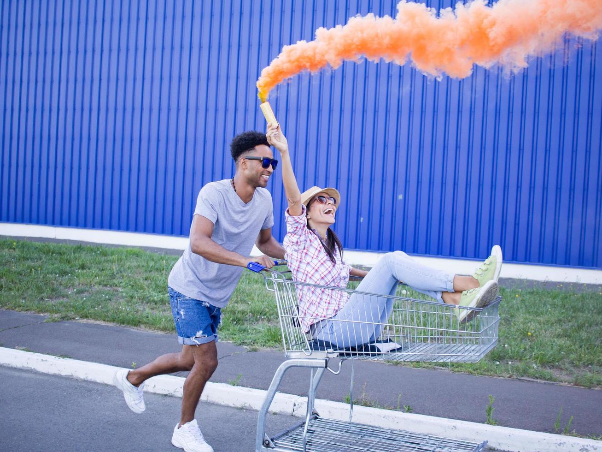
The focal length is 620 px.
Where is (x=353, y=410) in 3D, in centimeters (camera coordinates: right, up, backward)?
(41, -144, -487)

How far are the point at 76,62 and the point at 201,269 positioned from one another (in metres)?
12.6

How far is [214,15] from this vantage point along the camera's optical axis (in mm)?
13491

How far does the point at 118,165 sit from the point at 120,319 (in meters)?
7.65

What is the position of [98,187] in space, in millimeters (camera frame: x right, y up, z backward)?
(-4748, 893, -14783)

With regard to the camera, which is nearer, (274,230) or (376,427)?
(376,427)

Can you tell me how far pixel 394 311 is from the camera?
3.85 meters

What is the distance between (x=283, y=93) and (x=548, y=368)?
8684mm

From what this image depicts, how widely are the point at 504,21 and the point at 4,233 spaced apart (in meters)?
13.7

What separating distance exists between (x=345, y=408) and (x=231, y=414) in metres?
0.93

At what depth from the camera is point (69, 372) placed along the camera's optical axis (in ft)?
19.4

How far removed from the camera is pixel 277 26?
42.4 feet

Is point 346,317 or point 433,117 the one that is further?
point 433,117

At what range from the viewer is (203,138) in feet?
44.8

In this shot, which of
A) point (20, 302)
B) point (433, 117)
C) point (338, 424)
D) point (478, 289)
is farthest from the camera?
point (433, 117)

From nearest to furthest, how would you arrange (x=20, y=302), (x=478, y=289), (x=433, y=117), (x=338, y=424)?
1. (x=478, y=289)
2. (x=338, y=424)
3. (x=20, y=302)
4. (x=433, y=117)

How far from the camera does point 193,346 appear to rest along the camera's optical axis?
4.10 metres

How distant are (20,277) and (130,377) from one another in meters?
6.05

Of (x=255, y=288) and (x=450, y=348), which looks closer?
(x=450, y=348)

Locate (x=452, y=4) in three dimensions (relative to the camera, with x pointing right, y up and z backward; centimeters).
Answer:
(280, 410, -1151)

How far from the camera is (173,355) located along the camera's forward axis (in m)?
4.33

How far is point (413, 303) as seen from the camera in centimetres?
393

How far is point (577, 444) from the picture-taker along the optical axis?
4205mm
